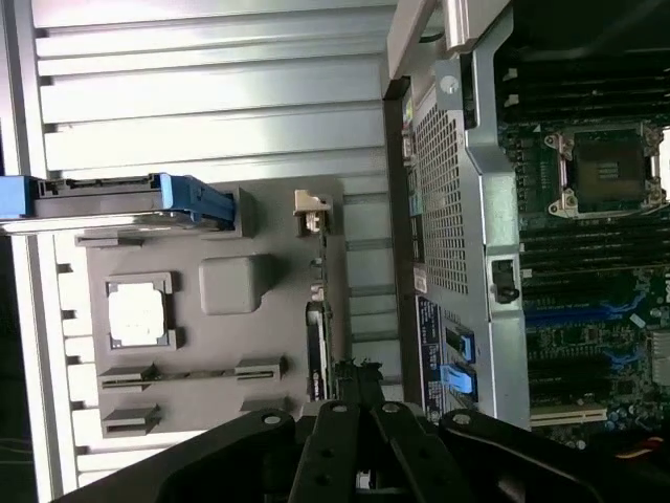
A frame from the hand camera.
Give me the depth of the spot at (277, 315). Roughly is fine.
14in from the camera.
Distance from camera to the gpu seen at (315, 351): does it exceed 20in?
Nope.
Which object lies further away from the lens, the spot at (613, 226) or the spot at (345, 438)?
That would be the spot at (613, 226).
